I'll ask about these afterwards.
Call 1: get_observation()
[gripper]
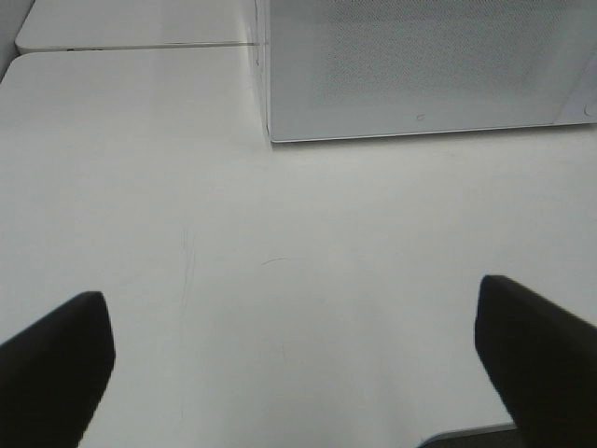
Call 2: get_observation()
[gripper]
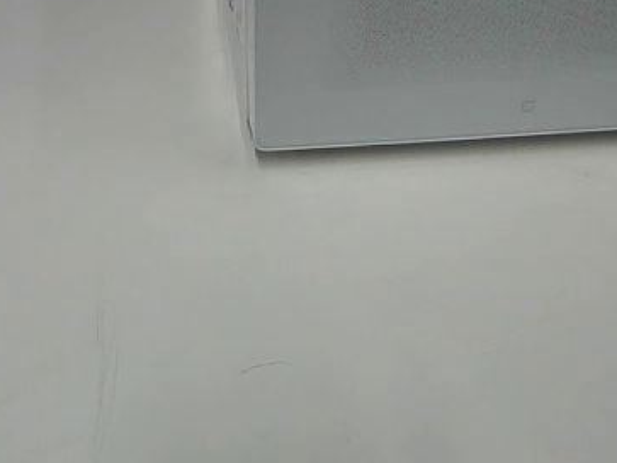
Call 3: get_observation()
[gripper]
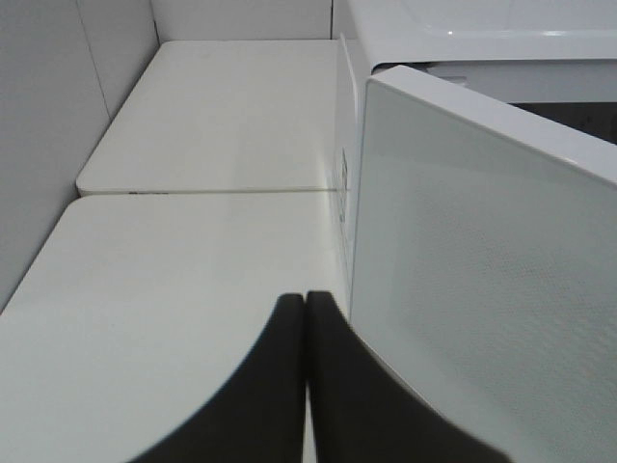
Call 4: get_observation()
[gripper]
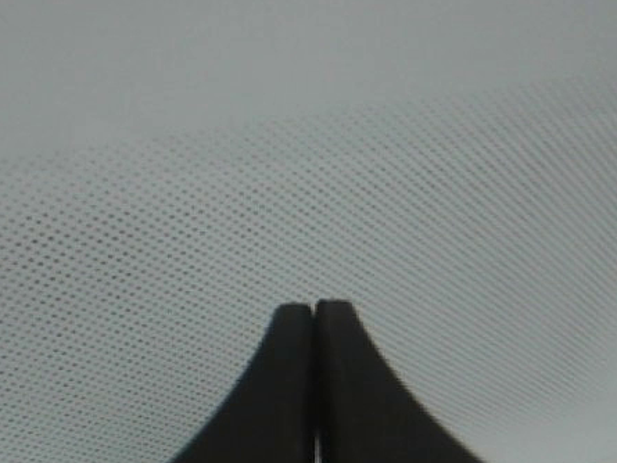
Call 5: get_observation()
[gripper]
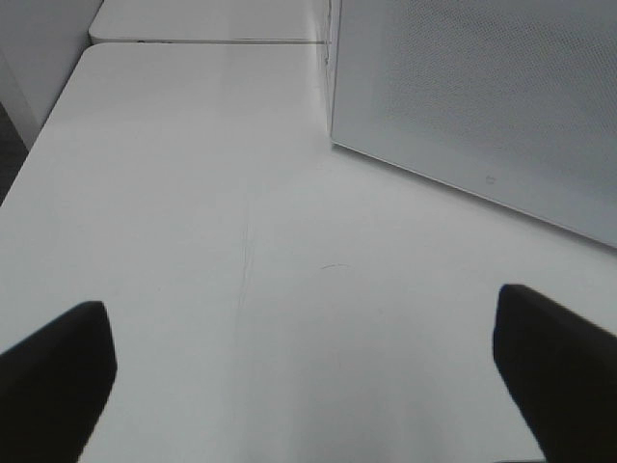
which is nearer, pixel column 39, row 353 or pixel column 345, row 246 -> Pretty sure it's pixel column 39, row 353.
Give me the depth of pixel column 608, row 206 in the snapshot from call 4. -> Approximately 24.9 cm.
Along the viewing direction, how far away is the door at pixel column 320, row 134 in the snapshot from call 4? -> About 19.2 cm from the camera.
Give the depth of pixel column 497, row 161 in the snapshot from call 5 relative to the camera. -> Roughly 43.6 cm from the viewpoint.
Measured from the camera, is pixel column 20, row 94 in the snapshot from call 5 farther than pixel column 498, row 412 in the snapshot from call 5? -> yes
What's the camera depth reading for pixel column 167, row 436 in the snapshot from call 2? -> It's 41.6 cm away.
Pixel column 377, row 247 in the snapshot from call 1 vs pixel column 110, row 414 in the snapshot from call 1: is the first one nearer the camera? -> no
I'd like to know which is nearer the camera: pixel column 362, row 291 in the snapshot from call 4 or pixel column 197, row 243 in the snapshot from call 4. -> I'd say pixel column 197, row 243 in the snapshot from call 4.
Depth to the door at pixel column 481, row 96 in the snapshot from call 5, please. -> Roughly 39.5 cm from the viewpoint.
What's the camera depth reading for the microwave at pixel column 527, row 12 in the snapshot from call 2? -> Estimated at 49.5 cm.
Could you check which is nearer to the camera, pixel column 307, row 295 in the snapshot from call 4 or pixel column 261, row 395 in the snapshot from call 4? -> It's pixel column 261, row 395 in the snapshot from call 4.
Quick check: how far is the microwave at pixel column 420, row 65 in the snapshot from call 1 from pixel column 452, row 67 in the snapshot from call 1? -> That's roughly 3.8 cm.
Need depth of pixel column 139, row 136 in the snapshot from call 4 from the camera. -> It's about 17.5 cm away.
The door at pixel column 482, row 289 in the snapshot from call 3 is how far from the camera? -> Somewhere near 28.1 cm.
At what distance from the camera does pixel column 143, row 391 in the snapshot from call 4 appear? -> Maybe 22.4 cm.
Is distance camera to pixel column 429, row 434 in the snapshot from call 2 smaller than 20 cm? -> no
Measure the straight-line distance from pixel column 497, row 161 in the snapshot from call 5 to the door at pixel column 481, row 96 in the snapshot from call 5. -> About 7.0 cm.
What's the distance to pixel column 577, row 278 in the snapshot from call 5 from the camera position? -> It's roughly 43.4 cm from the lens.
